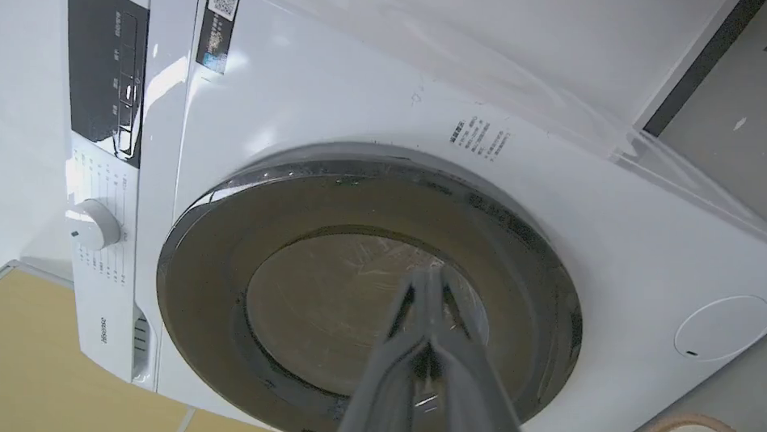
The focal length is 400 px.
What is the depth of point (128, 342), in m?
0.564
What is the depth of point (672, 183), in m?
0.384
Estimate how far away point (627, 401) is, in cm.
56.9
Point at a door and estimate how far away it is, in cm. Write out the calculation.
Location: (213, 292)
Edges: (163, 317), (567, 273)
Size in the image = sqrt((567 - 163)^2 + (317 - 273)^2) = 406 px
Actual size: about 45.0 cm
Depth = focal length * actual size / size in the image = 400 * 45.0 / 406 = 44.3 cm
